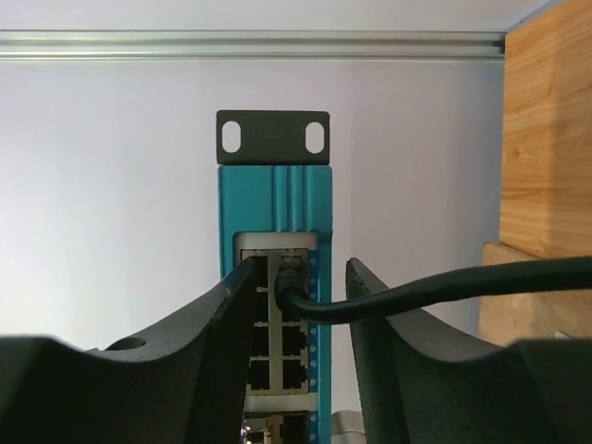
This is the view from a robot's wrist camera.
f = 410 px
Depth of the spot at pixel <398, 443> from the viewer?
About 2.6 inches

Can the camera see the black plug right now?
Yes

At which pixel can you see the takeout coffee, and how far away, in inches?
No takeout coffee in this image

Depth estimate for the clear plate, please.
Not in this picture

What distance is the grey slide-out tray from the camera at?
Can't see any grey slide-out tray

